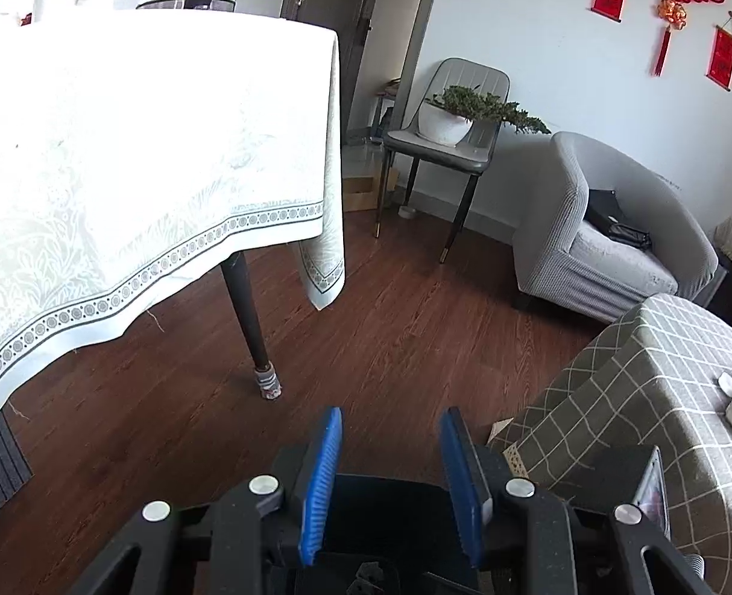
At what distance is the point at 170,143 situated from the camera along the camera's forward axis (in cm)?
27.6

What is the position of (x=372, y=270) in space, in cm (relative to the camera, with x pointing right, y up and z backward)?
(2.2, 9.6, -132.5)

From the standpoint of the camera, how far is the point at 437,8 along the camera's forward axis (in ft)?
4.46

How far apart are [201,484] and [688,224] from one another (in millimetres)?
1718

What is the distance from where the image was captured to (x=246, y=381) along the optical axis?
83.0cm

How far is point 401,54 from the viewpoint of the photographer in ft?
7.63

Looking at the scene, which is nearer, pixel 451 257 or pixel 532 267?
pixel 532 267

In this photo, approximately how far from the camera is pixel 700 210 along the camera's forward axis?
1.21 meters

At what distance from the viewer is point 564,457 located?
1.025 feet

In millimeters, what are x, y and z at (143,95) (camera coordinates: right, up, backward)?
(-181, 165, -226)

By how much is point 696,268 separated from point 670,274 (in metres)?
0.12

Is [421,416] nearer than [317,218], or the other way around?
[317,218]

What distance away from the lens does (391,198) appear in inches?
72.82

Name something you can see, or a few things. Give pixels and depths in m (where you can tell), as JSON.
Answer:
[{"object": "white cap", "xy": [728, 384]}, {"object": "round desk", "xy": [664, 405], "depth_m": 0.227}]

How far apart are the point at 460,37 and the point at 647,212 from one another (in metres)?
1.15

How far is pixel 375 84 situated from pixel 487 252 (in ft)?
5.73

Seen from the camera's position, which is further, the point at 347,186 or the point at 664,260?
the point at 347,186

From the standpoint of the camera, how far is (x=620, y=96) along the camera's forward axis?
119.7cm
